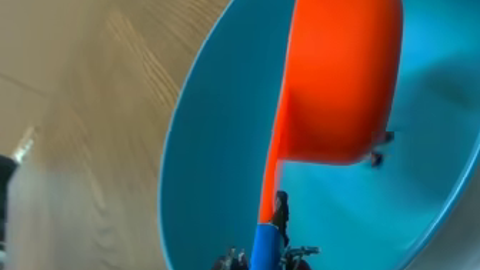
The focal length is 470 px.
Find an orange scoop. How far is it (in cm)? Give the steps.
Location: (347, 13)
Opposite edges: (281, 88), (389, 107)
Apparent size = sqrt((389 - 281)^2 + (107 - 88)^2) = 110 px
Physical size ≈ 2.9 cm
Depth = focal length * physical size / apparent size = 470 * 2.9 / 110 = 12.4 cm
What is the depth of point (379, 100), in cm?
11.9
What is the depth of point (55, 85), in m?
0.91
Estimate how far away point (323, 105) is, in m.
0.12
